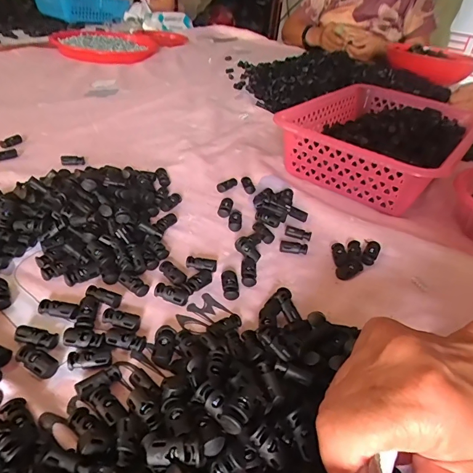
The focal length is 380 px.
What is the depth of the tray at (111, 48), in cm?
96.8
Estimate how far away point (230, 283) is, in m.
0.326
